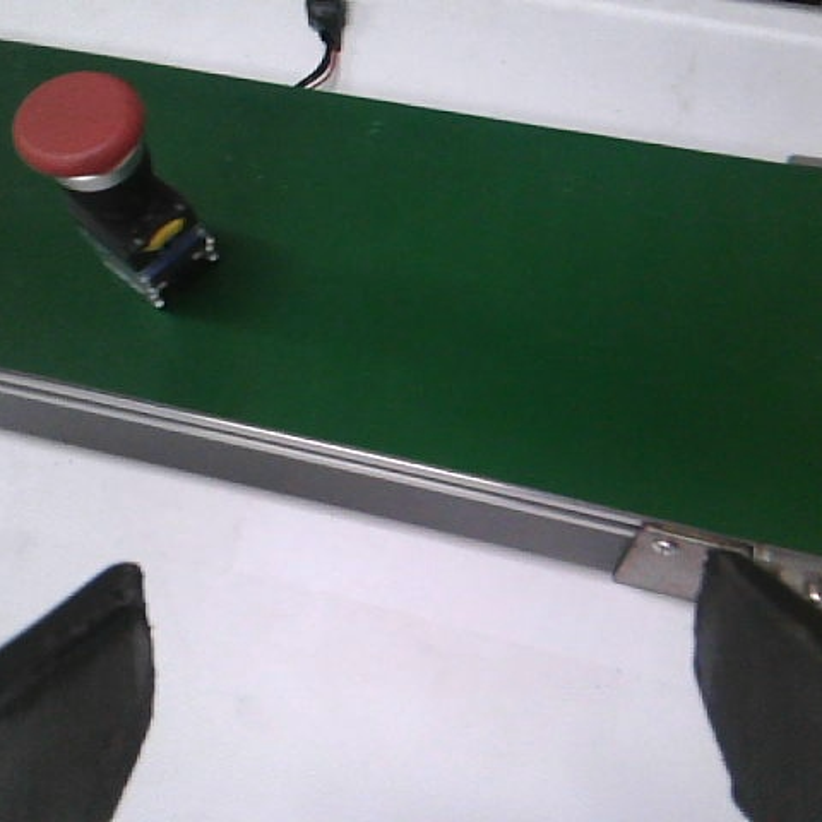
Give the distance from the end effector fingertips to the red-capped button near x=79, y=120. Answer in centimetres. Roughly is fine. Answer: 18 cm
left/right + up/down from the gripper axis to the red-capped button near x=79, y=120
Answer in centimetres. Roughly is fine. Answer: left by 9 cm; up by 6 cm
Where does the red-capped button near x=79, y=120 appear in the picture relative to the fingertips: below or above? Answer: above
